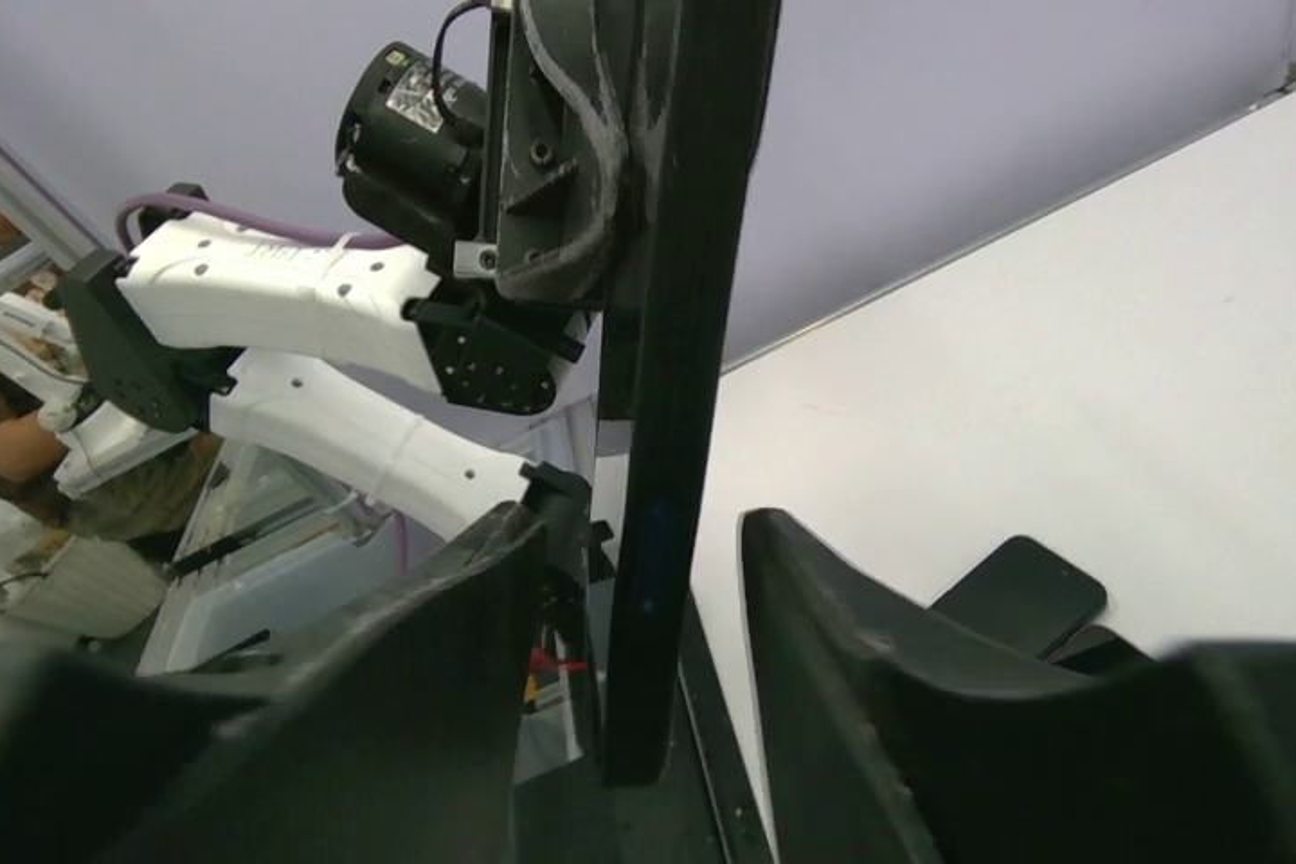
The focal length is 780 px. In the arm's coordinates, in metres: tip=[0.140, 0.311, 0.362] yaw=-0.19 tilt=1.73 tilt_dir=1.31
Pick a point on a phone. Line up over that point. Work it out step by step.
Phone: at (1026, 598)
Going straight down, the gripper lands: below the image
Error right in the image ~ 0.093 m
Error up in the image ~ 0.191 m
Image right, in the arm's axes = (cos(yaw), sin(yaw)) = (cos(-0.19), sin(-0.19)) = (0.982, -0.189)
Image up, in the arm's axes = (-sin(yaw), cos(yaw)) = (0.189, 0.982)
Move = error right * image right + error up * image up = 0.093 * (0.982, -0.189) + 0.191 * (0.189, 0.982) = (0.127, 0.170) m
Goal = tip + move = (0.140, 0.311) + (0.127, 0.170) = (0.267, 0.481) m
Length of the move = sqrt(0.127**2 + 0.170**2) = 0.212 m
Lined up before moving (within 0.02 m)? 0.212 >= 0.02, so no
